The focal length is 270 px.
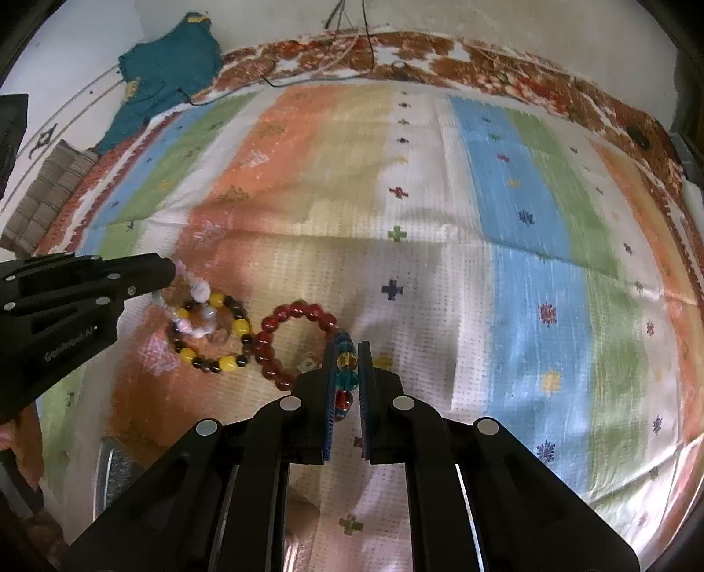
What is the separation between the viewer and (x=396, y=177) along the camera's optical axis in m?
0.272

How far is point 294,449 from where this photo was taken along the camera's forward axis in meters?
0.065

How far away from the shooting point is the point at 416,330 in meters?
0.191

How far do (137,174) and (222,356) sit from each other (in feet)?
1.394

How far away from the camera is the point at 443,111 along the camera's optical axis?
14.07 inches

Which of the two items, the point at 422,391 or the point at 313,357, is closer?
the point at 422,391

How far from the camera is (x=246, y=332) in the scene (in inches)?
7.91

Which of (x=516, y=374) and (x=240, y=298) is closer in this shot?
(x=516, y=374)

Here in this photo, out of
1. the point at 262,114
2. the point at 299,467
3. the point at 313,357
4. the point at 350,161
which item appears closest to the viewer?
the point at 299,467

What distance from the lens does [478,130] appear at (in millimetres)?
329

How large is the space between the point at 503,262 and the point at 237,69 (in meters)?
0.833

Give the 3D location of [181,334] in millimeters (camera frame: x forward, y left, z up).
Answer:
(200, 149, -41)

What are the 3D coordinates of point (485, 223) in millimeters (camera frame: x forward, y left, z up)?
(237, -132, 63)

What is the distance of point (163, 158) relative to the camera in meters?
0.357

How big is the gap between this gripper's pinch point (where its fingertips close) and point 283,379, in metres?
0.078

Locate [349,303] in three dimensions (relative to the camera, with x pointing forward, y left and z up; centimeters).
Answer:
(20.7, 0.2, -1.2)

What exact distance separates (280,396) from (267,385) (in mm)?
12

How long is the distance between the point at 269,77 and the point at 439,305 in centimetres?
66.1

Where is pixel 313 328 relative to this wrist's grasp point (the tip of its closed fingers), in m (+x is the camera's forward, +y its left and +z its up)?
(0.071, 0.029, 0.005)

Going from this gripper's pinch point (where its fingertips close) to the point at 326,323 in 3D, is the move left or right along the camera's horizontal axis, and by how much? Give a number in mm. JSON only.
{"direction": "left", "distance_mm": 20}

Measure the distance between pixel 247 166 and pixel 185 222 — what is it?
0.108 metres

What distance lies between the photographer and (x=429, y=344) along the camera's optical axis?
0.607ft

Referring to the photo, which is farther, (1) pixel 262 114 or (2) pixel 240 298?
(1) pixel 262 114

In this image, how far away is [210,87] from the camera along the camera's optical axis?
53.2 centimetres

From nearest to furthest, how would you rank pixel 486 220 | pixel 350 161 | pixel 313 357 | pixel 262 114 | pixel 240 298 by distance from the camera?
pixel 313 357 → pixel 240 298 → pixel 486 220 → pixel 350 161 → pixel 262 114

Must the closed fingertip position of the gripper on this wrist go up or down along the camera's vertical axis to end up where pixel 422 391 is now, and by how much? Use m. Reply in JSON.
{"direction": "down", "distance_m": 0.033}

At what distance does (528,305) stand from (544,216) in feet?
0.417
